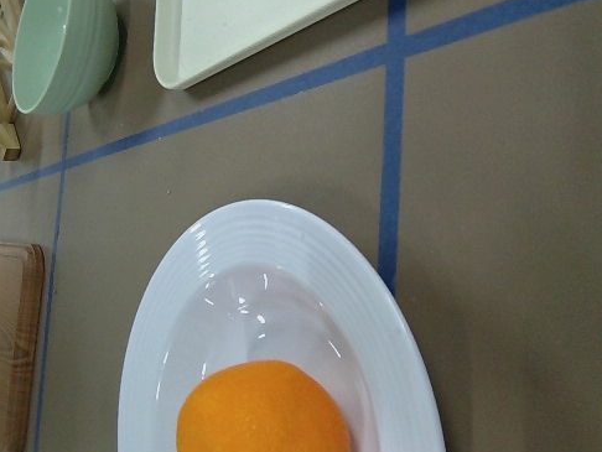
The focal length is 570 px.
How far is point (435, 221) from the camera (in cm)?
23.0
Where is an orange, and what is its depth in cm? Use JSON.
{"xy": [263, 434], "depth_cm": 21.6}
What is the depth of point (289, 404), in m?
0.22
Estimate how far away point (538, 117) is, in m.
0.20
